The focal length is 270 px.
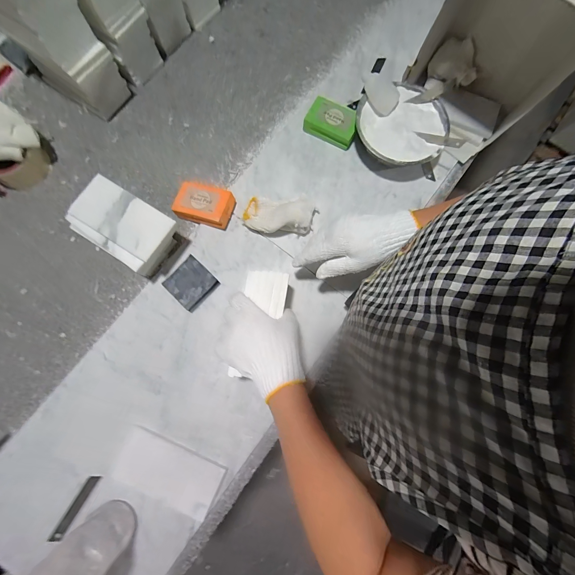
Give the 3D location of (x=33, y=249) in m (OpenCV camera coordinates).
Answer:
(-0.451, -0.067, 0.484)

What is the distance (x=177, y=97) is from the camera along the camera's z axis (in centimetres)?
55.1

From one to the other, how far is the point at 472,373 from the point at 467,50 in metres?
0.635

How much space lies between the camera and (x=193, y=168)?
0.523m

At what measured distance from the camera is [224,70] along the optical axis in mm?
564

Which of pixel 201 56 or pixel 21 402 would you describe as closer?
pixel 21 402

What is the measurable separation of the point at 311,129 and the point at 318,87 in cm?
12.3

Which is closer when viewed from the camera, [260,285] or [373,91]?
[260,285]

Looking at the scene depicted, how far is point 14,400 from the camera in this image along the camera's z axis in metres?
0.439

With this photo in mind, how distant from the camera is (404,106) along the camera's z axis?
0.506 meters

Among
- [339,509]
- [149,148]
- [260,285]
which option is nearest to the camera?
[339,509]

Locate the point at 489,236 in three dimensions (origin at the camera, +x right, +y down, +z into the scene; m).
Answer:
(0.131, -0.033, 0.177)

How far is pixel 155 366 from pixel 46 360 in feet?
0.607

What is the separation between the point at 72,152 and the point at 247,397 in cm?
56.3

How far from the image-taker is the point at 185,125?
0.538 m

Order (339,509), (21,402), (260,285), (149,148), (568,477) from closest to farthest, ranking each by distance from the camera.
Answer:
1. (568,477)
2. (339,509)
3. (260,285)
4. (21,402)
5. (149,148)

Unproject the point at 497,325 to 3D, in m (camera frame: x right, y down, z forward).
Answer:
(0.111, 0.020, 0.144)

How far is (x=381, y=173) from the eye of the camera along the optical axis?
523 mm

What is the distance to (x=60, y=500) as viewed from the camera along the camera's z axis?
40.2 cm

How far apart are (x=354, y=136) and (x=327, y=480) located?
20.80 inches

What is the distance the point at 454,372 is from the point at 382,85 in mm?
529

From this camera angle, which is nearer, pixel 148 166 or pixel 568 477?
pixel 568 477

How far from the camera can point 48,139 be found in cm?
52.9
